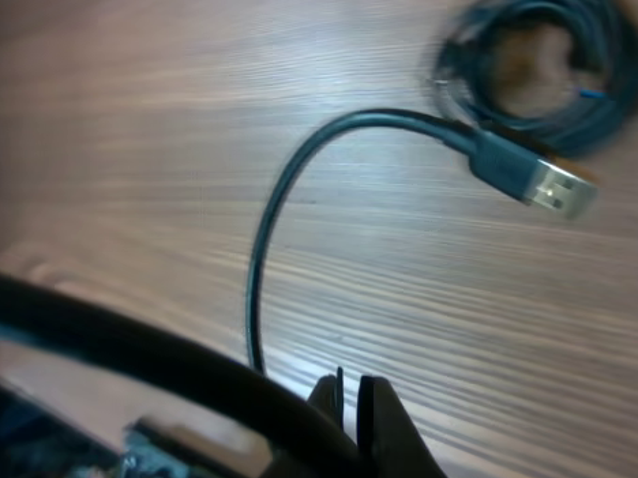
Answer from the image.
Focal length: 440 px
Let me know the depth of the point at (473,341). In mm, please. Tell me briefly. The camera is separated from the point at (473,341) by 295 mm.
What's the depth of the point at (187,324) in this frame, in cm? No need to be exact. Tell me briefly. From where the picture was taken, the point at (187,324) is about 47 cm away.
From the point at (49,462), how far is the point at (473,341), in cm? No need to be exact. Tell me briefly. The Euclidean distance from the point at (49,462) to the point at (473,341) measures 208 cm.
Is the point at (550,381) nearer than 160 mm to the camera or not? No
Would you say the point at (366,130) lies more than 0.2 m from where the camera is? Yes
